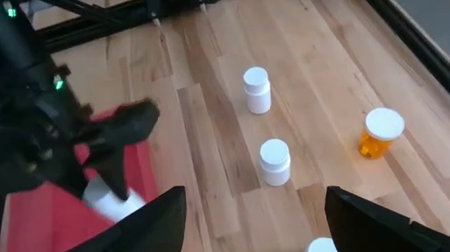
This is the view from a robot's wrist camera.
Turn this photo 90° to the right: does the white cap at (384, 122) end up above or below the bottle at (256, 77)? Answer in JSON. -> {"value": "below"}
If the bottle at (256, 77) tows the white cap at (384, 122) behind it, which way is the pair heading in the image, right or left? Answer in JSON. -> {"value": "left"}
